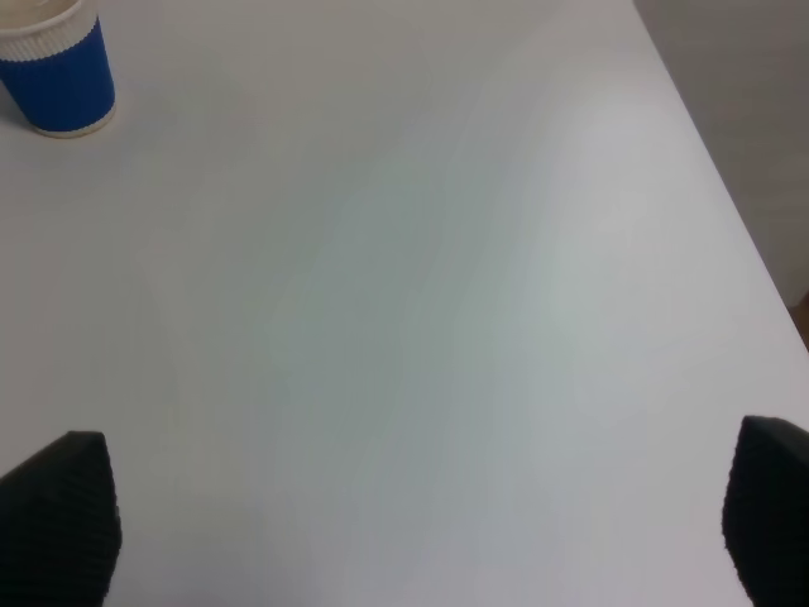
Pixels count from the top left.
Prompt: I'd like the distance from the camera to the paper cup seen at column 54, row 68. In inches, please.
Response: 18.2 inches.

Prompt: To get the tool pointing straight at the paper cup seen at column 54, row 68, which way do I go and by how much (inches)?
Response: Left 8.3 inches / up 1.2 inches.

